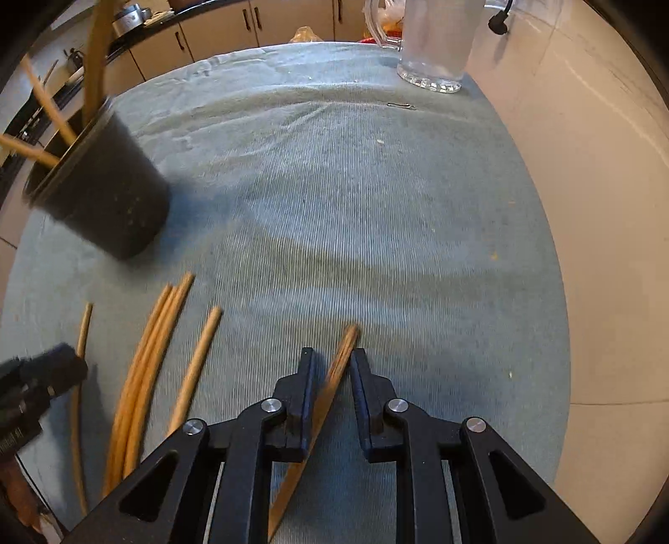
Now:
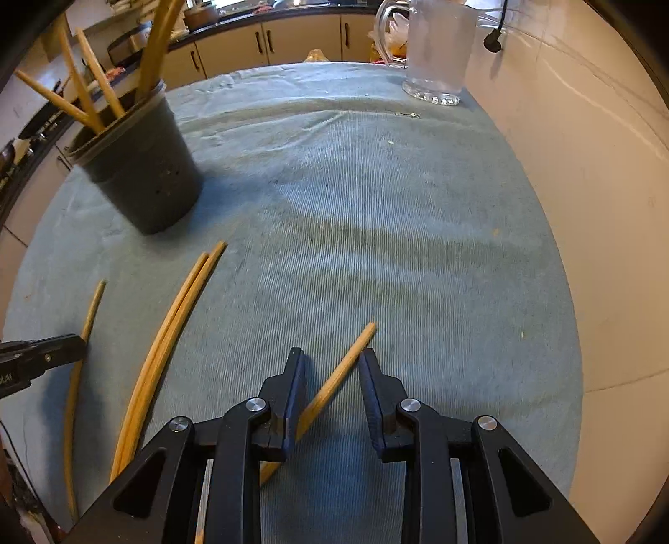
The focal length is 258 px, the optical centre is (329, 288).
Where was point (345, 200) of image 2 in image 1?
[324, 221]
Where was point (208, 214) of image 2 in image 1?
[177, 238]
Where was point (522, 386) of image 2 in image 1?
[503, 426]
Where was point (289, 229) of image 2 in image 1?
[261, 259]
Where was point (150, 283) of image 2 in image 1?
[126, 315]
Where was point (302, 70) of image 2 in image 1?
[285, 51]
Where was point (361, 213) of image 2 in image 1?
[341, 238]
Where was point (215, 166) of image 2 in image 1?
[184, 176]
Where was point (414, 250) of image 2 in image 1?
[400, 284]
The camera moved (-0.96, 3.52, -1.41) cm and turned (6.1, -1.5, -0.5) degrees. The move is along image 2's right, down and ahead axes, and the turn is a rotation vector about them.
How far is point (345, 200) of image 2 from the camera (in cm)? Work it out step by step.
Match in image 1: (324, 221)
Lens distortion: small
Without the rotation = (324, 221) rotated by (-6.1, 1.5, 0.5) degrees = (331, 250)
Disparity in y = 250 - 200 = 50 px
Pixels from centre = 250 - 288 = -38 px
Depth = (focal length * move down - pixels from centre * move ahead) / disparity = (258 * 3.52 - (-38) * (-1.41)) / 50 = (908.16 - 53.58) / 50 = 854.58 / 50 = 17.1 cm
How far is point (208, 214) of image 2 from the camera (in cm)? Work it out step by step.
Match in image 1: (177, 238)
Lens distortion: too large to triangulate
Depth ~ 16.8 cm
